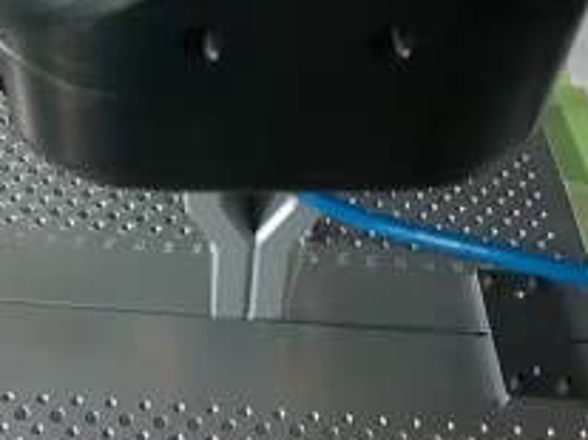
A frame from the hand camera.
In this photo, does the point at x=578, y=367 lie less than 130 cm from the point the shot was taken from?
yep
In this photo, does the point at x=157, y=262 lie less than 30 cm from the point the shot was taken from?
nope
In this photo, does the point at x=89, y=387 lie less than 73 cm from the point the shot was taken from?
yep
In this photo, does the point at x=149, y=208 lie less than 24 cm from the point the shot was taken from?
nope
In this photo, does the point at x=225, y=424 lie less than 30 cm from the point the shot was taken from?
nope
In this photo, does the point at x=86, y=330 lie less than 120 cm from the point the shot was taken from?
yep
